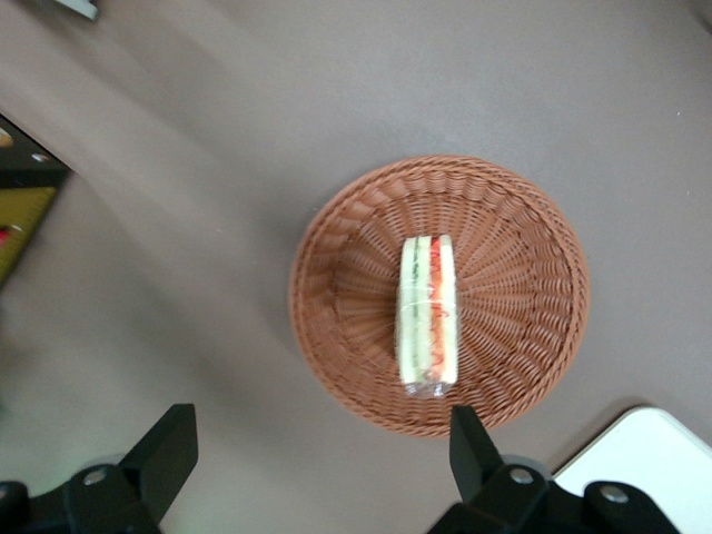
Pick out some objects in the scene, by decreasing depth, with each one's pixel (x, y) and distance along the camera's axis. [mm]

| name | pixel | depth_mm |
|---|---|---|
| white rectangular object | [649, 450] | 498 |
| brown wicker basket | [523, 277] | 452 |
| black and yellow box | [31, 177] | 432 |
| wrapped sandwich | [426, 318] | 388 |

